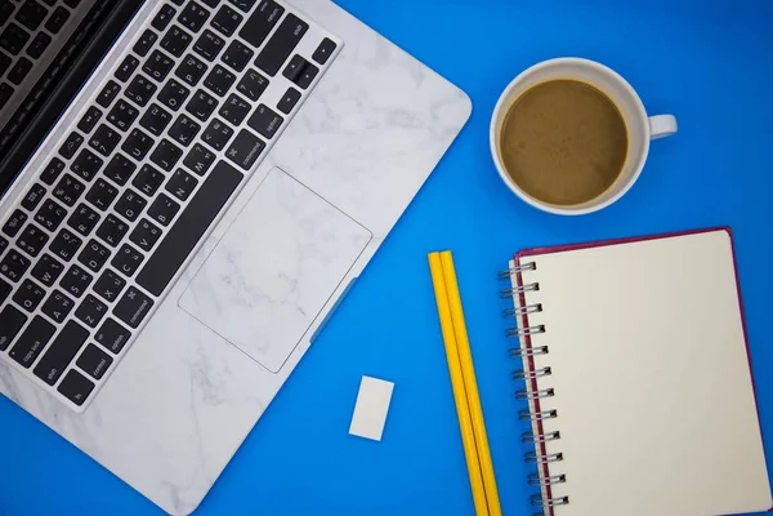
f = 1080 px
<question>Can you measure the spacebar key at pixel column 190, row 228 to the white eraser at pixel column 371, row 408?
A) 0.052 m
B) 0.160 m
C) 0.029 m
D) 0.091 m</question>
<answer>B</answer>
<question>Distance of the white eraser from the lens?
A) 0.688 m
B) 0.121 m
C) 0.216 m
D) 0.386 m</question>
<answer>A</answer>
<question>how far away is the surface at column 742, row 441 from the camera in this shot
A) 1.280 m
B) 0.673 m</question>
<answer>B</answer>
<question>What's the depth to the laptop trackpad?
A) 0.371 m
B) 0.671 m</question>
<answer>B</answer>
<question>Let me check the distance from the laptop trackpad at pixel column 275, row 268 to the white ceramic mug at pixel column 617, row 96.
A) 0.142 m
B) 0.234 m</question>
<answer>B</answer>
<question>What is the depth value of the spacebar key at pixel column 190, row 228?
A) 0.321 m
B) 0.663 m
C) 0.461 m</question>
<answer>B</answer>
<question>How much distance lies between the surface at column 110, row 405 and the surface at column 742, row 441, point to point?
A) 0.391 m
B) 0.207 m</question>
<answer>A</answer>
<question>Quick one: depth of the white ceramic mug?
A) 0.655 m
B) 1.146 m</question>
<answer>A</answer>
